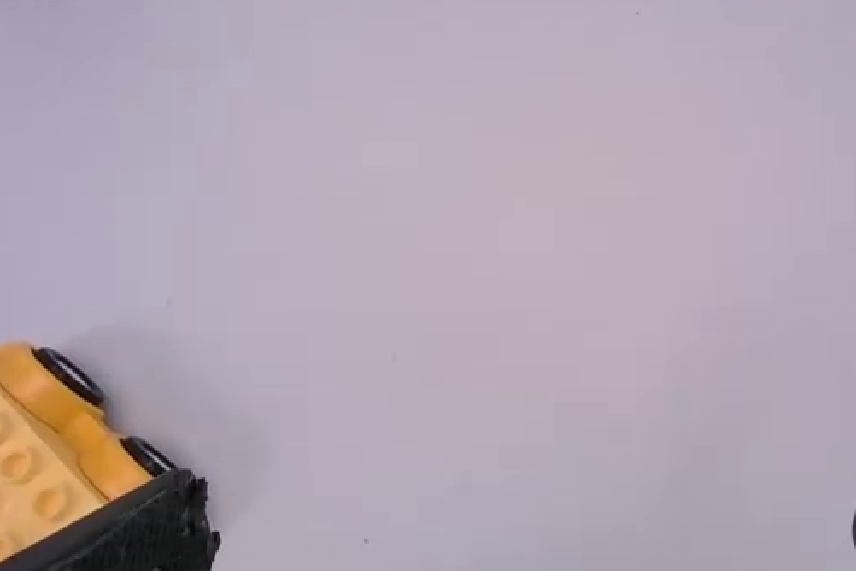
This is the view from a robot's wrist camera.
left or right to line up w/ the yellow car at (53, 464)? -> With the gripper as reference, the yellow car at (53, 464) sits to the left.
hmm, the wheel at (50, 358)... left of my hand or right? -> In this image, the wheel at (50, 358) sits on the gripper's left.
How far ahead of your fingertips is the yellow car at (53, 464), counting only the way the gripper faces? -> Along where the gripper points, the separation between its tips and the yellow car at (53, 464) is 0.077 meters.
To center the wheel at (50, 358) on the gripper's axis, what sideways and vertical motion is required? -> The in-plane displacement from the gripper axis to the wheel at (50, 358) amounts to 0.161 meters to the left and 0.053 meters down.
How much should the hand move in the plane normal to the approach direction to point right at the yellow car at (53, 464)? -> The in-plane displacement from the gripper axis to the yellow car at (53, 464) amounts to 0.139 meters to the left and 0.065 meters down.
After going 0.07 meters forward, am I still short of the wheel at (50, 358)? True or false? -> True.
